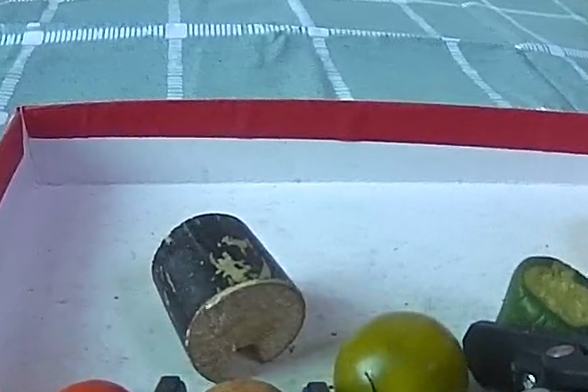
Input: The dark sugarcane stub at [233, 307] narrower than 0.02 m? (Y/N)
Output: N.
Input: The green tomato at [401, 368] is the target. Which way does the green stub at [550, 299] have to move in the image to reach it, right or left?
Output: left
Input: From the camera's view, does the dark sugarcane stub at [233, 307] sit to the right or to the left of the green tomato at [401, 368]?
Output: left
Input: Looking from the green stub at [550, 299] in the image, is the green tomato at [401, 368] up or down?
Output: down
